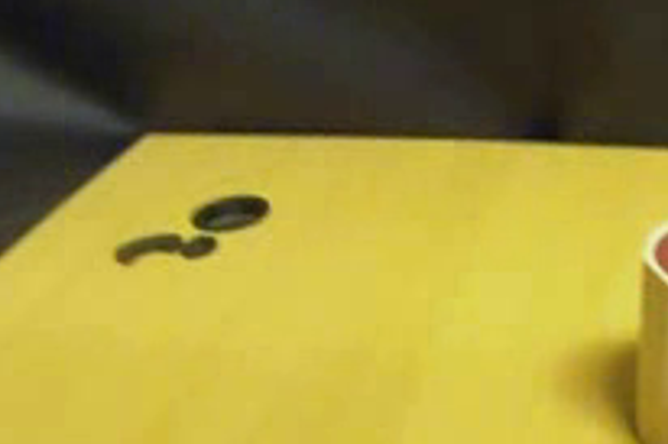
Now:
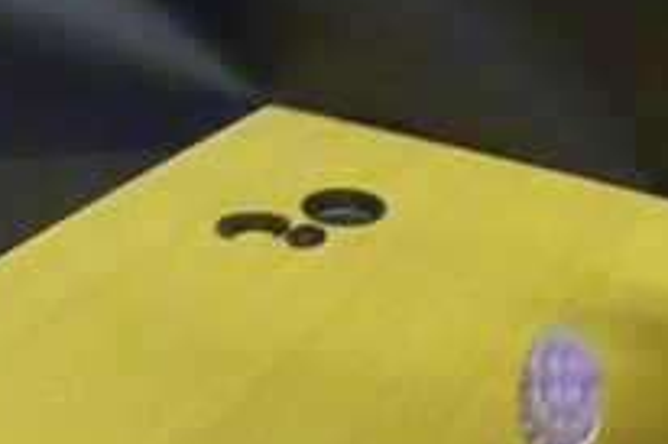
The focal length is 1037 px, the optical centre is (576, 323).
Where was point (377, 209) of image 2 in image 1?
[262, 208]
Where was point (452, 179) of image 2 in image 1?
[328, 167]
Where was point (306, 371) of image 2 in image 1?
[219, 367]
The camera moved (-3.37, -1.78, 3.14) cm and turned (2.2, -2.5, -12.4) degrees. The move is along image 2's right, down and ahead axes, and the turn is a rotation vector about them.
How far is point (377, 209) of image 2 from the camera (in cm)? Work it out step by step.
Same point in image 1: (262, 208)
Lens distortion: too large to triangulate
Depth by eye ≈ 64.7 cm
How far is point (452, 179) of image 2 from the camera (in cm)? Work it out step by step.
Same point in image 1: (328, 167)
Lens distortion: too large to triangulate
Depth by eye ≈ 71.2 cm
